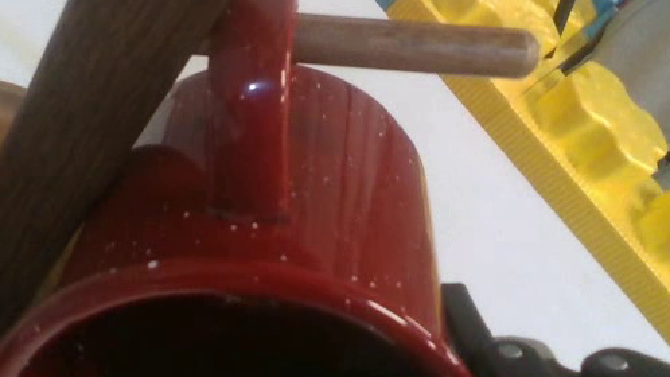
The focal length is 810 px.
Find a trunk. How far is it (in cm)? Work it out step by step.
Position in the image: (119, 77)
Edges: (46, 48), (154, 113)
Apparent span = √((154 - 46)² + (113 - 48)²) = 126 px
True span ≈ 2.3 cm
Distance = focal length · true span / apparent span = 810 · 2.3 / 126 = 14.8 cm
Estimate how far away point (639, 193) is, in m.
0.820
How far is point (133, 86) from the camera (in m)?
0.154
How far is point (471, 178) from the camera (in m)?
0.469
